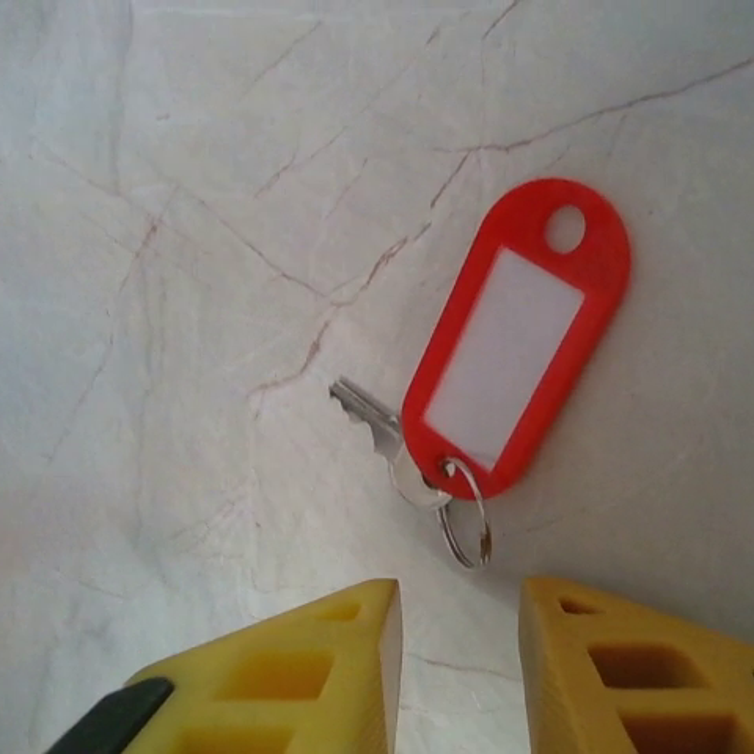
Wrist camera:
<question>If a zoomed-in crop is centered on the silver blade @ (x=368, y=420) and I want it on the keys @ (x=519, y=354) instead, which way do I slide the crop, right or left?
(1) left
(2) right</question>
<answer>(2) right</answer>
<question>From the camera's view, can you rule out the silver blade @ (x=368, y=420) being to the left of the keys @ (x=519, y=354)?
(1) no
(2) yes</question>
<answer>(1) no</answer>
